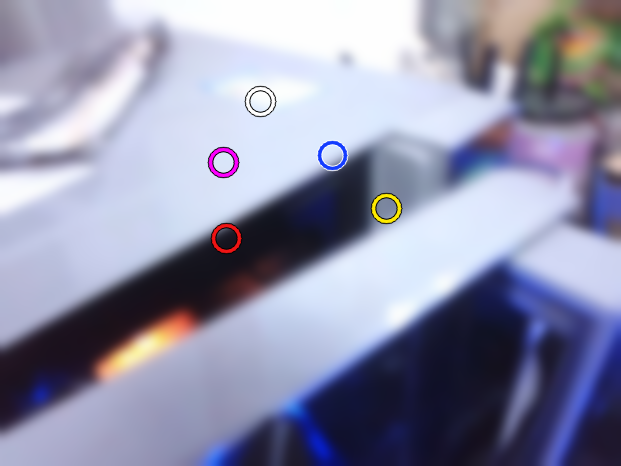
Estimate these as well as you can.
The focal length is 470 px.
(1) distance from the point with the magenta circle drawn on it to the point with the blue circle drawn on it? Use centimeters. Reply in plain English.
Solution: Looks like 4.7 cm.
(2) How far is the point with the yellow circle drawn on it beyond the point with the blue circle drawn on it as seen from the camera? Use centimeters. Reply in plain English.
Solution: It's 3.3 cm farther away.
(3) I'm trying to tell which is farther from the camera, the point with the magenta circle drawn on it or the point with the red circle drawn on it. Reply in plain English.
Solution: The point with the magenta circle drawn on it.
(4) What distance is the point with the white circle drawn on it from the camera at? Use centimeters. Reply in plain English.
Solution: Approximately 25.8 cm.
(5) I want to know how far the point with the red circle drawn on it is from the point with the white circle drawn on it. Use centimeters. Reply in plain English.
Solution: Roughly 11.9 cm in a straight line.
